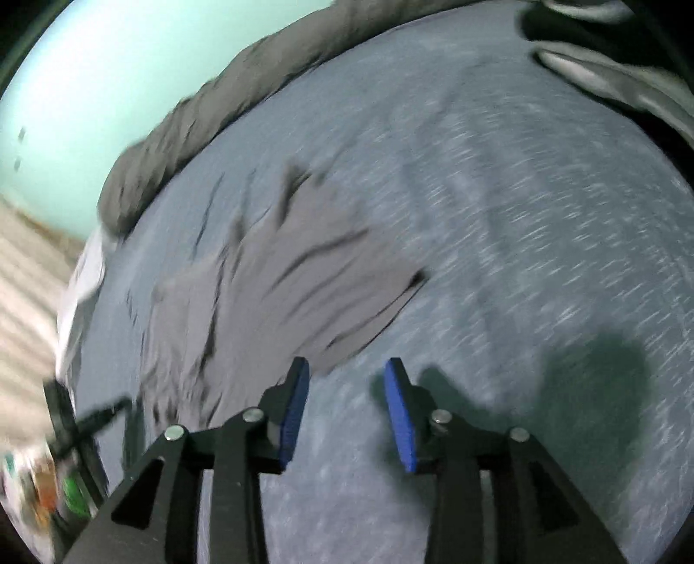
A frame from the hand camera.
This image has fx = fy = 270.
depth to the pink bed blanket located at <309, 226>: No pink bed blanket in view
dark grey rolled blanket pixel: <195, 122>
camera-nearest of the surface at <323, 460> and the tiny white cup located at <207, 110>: Tiny white cup not visible
